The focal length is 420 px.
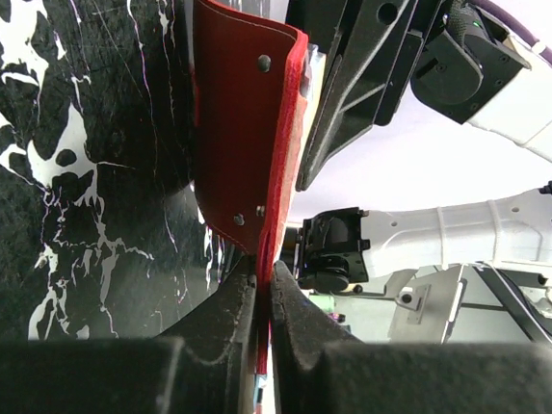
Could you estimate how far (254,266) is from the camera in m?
0.131

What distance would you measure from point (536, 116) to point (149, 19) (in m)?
0.283

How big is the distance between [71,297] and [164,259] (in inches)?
3.43

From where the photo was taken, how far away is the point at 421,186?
2.541ft

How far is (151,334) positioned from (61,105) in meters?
0.129

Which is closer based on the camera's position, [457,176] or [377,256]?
[377,256]

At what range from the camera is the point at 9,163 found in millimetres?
93

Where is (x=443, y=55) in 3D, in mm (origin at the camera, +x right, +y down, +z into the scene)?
(106, -96, 266)

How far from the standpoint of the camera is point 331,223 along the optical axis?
49.2 centimetres

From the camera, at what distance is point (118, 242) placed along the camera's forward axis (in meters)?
0.157

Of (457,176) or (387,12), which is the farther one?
(457,176)

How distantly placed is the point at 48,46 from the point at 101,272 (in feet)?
0.247

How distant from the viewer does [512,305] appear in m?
0.843

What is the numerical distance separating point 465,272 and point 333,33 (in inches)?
36.66

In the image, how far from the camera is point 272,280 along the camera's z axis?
0.117 meters

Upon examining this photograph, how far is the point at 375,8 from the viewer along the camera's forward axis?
0.175m

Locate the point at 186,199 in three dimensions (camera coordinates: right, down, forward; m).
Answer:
(-0.053, -0.004, 0.245)

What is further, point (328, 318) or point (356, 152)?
point (356, 152)

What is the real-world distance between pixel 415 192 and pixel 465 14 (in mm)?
549

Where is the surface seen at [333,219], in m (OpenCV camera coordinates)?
(0.068, 0.014, 0.494)

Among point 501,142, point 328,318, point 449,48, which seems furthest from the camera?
point 501,142

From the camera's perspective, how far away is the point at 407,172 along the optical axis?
75.9cm

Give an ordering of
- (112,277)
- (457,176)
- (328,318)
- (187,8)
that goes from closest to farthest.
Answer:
(328,318) < (112,277) < (187,8) < (457,176)
